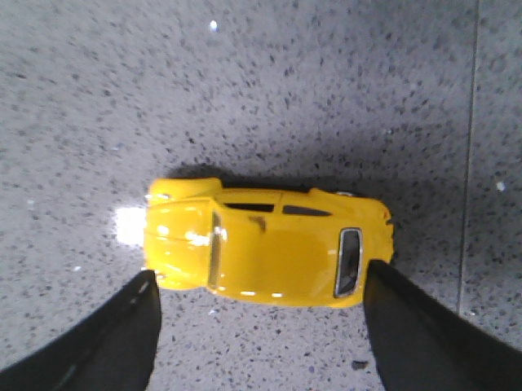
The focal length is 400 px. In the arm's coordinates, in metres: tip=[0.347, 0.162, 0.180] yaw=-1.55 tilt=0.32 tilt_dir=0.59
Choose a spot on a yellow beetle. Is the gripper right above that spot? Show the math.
Yellow beetle: at (276, 248)
Where the gripper would land: (282, 266)
Error right in the image: about -0.003 m
Error up in the image: about 0.007 m
Image right, in the arm's axes = (cos(yaw), sin(yaw)) = (cos(-1.55), sin(-1.55)) = (0.021, -1.000)
Image up, in the arm's axes = (-sin(yaw), cos(yaw)) = (1.000, 0.021)
Move = error right * image right + error up * image up = -0.003 * (0.021, -1.000) + 0.007 * (1.000, 0.021) = (0.007, 0.003) m
New position = tip + move = (0.347, 0.162) + (0.007, 0.003) = (0.354, 0.165) m
Distance to move = sqrt(0.007^2 + 0.003^2) = 0.008 m
Lined up (within 0.02 m)? 0.008 < 0.02, so yes
